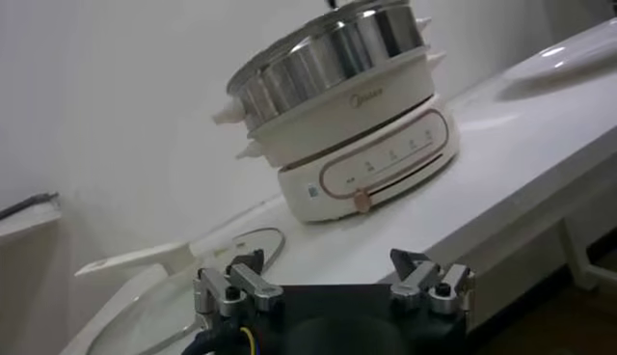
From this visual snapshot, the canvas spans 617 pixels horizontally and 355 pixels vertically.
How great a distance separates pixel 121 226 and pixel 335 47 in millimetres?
710

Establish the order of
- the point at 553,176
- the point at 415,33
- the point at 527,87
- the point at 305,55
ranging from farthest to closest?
1. the point at 527,87
2. the point at 415,33
3. the point at 305,55
4. the point at 553,176

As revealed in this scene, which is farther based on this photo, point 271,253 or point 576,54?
point 576,54

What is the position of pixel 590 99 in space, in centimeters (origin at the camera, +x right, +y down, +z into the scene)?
(34.1, -9.8, 38.3)

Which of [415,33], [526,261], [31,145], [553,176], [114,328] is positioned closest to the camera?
[553,176]

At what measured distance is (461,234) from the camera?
0.258 metres

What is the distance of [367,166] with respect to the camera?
0.374 meters

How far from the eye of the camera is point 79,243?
76.3 centimetres

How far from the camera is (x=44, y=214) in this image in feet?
2.362

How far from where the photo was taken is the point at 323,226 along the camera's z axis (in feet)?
1.415

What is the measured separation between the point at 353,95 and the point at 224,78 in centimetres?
55.2

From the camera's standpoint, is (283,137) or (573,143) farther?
(283,137)

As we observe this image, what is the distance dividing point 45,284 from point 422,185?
0.885 metres

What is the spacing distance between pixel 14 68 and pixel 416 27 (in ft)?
2.814

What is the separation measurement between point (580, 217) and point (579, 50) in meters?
0.789

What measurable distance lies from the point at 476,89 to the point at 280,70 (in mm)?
711

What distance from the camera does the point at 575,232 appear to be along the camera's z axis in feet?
3.332

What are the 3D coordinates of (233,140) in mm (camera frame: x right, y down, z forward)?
(-204, -105, 832)

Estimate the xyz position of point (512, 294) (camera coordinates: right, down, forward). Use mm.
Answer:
(652, 370, 1017)

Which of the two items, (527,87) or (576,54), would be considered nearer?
(576,54)

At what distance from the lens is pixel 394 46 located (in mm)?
369

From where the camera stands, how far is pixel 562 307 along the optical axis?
98.3 centimetres

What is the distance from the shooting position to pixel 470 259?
267mm
